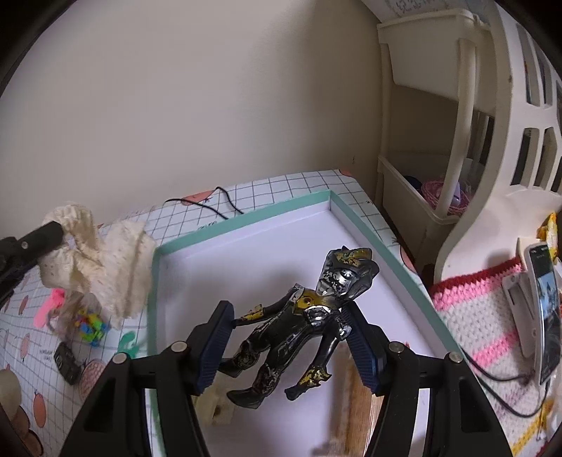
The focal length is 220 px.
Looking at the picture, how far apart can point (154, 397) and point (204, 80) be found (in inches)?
16.43

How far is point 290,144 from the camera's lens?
364 mm

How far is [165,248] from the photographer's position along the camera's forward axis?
0.23 m

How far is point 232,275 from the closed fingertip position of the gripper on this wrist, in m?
0.10

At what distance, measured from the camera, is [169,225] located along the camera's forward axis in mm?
307

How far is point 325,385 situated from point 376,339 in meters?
0.09

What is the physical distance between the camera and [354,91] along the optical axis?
296 mm

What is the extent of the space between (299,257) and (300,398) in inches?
5.39

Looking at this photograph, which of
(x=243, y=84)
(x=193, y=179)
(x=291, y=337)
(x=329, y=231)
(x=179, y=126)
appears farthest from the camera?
(x=193, y=179)

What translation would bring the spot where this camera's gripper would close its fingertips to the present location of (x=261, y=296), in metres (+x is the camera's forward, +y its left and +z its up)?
(0.068, 0.022, -0.010)

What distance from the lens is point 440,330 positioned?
0.13 metres

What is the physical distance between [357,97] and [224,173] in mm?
289

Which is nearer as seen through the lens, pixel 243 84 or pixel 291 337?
pixel 291 337

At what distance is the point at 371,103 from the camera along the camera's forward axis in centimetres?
31.1

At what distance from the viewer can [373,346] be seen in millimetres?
73

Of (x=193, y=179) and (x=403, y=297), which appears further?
(x=193, y=179)

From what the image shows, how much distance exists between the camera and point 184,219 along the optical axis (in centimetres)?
31.4

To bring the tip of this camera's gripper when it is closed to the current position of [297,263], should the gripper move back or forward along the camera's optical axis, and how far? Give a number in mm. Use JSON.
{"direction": "forward", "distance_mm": 89}

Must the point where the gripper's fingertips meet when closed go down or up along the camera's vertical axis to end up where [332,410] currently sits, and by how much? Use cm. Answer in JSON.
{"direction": "down", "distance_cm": 8.1}

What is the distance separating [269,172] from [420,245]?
0.30 metres

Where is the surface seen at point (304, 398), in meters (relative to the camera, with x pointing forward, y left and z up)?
(0.130, -0.014, -0.111)

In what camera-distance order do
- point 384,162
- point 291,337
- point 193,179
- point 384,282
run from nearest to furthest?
1. point 291,337
2. point 384,282
3. point 384,162
4. point 193,179

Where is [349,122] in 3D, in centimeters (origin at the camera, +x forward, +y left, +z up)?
(33.9, -12.0, 23.1)

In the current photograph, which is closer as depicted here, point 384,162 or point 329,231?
point 329,231

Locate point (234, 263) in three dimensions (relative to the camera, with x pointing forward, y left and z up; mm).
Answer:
(229, 55, -18)

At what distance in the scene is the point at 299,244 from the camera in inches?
9.31

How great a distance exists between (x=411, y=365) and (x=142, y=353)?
227 millimetres
